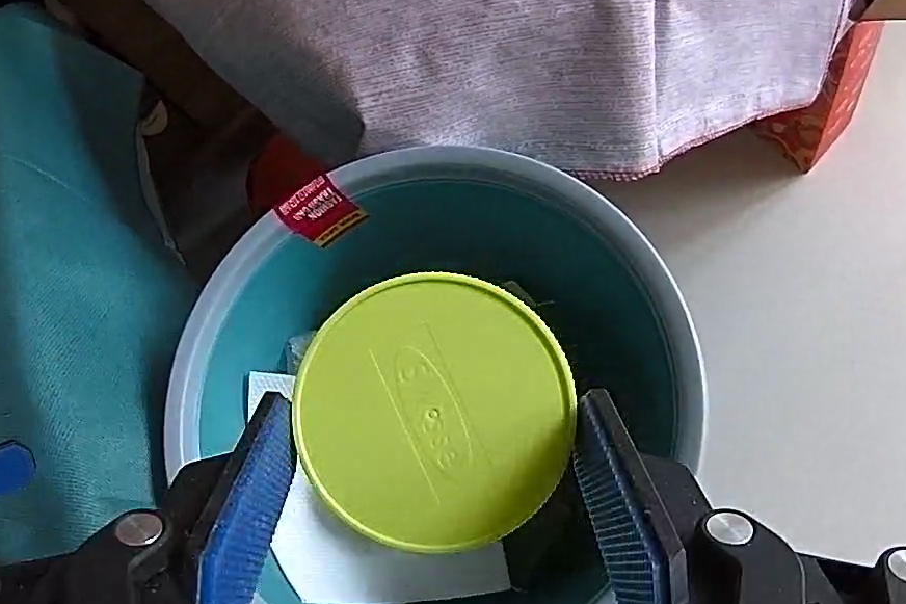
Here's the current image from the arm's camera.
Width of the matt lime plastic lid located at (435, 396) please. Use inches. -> 2.1 inches
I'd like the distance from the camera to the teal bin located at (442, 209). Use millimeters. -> 314 millimeters
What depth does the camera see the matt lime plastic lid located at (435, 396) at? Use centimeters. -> 11.6 centimeters
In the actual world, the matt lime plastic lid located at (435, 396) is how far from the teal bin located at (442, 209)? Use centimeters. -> 20.3 centimeters
